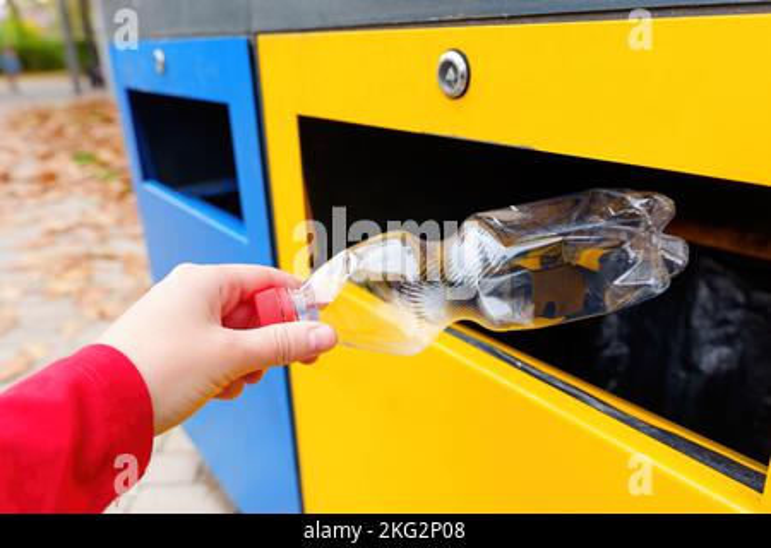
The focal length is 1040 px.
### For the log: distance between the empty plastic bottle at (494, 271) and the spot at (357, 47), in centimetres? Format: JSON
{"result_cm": 12.4}

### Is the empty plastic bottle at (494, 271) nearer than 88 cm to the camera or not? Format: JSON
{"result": true}

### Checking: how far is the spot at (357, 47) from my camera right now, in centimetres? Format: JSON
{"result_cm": 48.9}

